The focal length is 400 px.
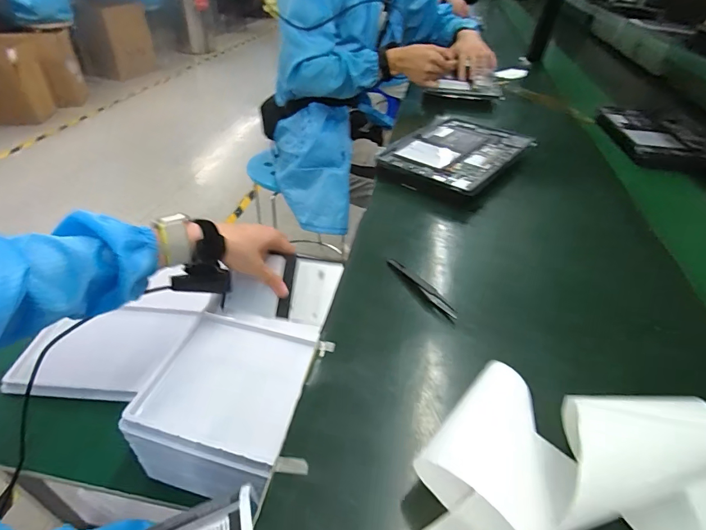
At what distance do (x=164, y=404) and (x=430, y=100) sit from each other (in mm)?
841

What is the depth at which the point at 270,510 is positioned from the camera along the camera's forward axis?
0.879ft

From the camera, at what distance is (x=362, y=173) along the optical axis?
110.9 cm

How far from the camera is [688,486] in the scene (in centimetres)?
25.3

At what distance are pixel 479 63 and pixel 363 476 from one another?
1110 millimetres

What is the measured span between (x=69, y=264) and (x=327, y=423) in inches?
11.46

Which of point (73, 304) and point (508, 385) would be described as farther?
point (73, 304)

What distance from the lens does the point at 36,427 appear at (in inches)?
21.57

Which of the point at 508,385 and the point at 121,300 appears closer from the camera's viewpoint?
the point at 508,385

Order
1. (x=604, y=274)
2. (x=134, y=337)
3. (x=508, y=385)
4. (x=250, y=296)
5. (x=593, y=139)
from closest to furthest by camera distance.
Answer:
1. (x=508, y=385)
2. (x=604, y=274)
3. (x=250, y=296)
4. (x=134, y=337)
5. (x=593, y=139)

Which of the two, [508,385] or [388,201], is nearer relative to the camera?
[508,385]

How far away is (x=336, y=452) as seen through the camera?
11.60 inches

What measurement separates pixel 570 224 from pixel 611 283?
0.121m

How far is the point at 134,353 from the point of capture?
0.651 m

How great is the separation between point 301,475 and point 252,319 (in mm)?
288

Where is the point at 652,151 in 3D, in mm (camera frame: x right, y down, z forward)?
(545, -207, 733)

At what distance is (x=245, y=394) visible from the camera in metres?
0.464

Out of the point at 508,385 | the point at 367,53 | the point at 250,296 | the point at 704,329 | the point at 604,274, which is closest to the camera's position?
the point at 508,385

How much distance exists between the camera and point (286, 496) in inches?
10.80

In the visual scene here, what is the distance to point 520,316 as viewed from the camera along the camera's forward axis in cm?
41.4

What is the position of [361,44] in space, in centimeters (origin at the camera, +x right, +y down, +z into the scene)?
(2.1, -54.1, 98.8)

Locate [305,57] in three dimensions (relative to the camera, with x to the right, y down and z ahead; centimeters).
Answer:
(-10.9, -47.7, 92.8)

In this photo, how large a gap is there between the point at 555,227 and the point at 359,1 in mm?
758
